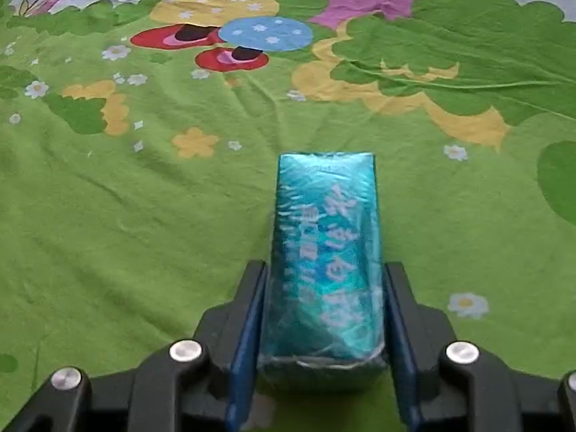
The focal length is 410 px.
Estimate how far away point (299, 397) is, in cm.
10.4
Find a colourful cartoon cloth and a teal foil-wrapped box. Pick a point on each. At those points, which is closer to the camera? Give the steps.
Colourful cartoon cloth: at (186, 188), depth ~ 15.2 cm
Teal foil-wrapped box: at (327, 261), depth ~ 10.2 cm
Comparison: 10.2 < 15.2
Answer: teal foil-wrapped box
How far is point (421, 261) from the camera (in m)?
0.132
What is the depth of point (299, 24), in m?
0.227
